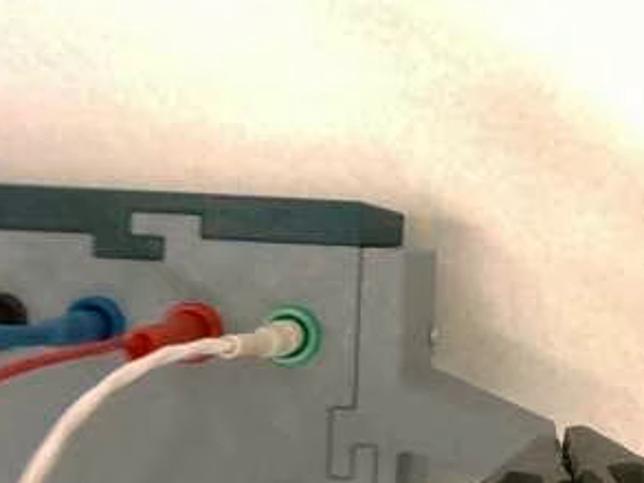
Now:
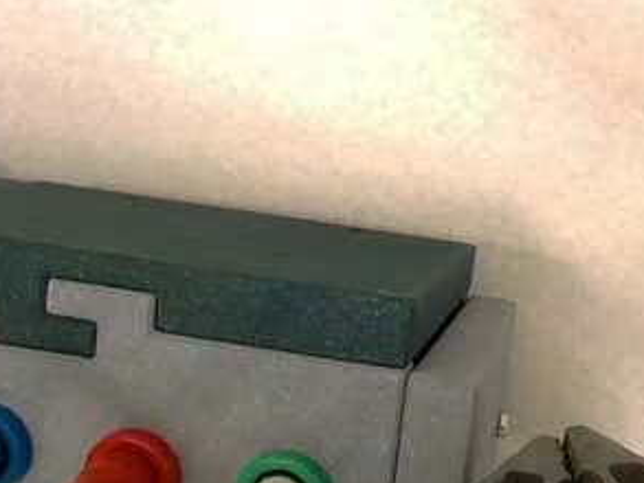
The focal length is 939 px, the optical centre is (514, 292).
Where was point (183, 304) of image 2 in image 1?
[219, 219]
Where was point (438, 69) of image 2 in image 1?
[368, 100]
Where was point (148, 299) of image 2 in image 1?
[197, 219]
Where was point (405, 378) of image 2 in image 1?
[361, 252]
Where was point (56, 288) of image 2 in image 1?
[136, 218]
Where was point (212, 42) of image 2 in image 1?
[205, 96]
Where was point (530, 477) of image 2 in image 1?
on the gripper
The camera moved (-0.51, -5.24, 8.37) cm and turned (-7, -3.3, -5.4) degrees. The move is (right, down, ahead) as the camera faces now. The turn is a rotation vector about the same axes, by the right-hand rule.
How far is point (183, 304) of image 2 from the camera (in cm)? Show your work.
Match in image 1: (219, 219)
Lens distortion: small
Without the rotation = (219, 219) rotated by (7, 3.3, 5.4) degrees = (286, 79)
Disparity in y = 79 - 304 = -225 px
Pixels from centre = 79 - 292 = -213 px
Depth = (focal length * move down - pixels from centre * move ahead) / disparity = (939 * (-5.24) - (-213) * 8.37) / (-225) = (-4920.36 - (-1782.81)) / (-225) = -3137.55 / (-225) = 13.9 cm
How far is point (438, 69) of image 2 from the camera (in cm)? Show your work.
Match in image 1: (368, 100)
Lens distortion: small
Without the rotation = (368, 100) rotated by (7, 3.3, 5.4) degrees = (444, -32)
Disparity in y = -32 - 69 = -101 px
Pixels from centre = -32 - 292 = -324 px
Depth = (focal length * move down - pixels from centre * move ahead) / disparity = (939 * (-5.24) - (-324) * 8.37) / (-101) = (-4920.36 - (-2711.88)) / (-101) = -2208.48 / (-101) = 21.9 cm
